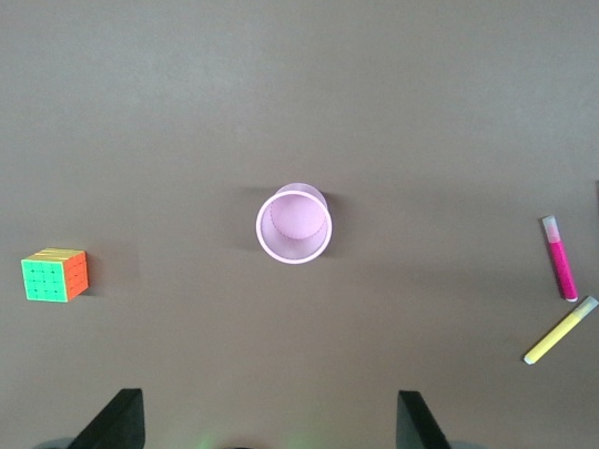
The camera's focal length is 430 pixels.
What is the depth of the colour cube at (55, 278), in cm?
63.7
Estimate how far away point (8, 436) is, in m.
0.75
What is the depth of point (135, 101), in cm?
57.2
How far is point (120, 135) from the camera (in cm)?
58.6
